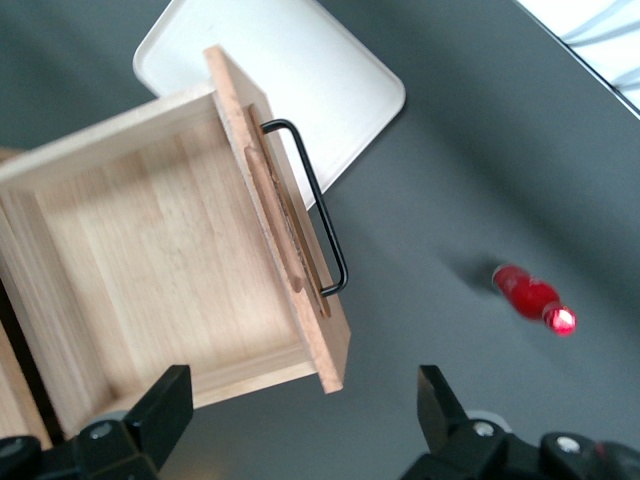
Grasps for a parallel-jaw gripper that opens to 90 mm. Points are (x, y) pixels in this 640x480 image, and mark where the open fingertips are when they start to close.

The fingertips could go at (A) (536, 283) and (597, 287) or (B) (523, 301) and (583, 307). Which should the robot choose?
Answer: B

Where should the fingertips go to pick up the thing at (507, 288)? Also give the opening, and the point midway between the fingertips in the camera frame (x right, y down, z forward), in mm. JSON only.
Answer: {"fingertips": [[531, 326], [561, 291]], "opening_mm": 51, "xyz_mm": [251, 78, 433]}

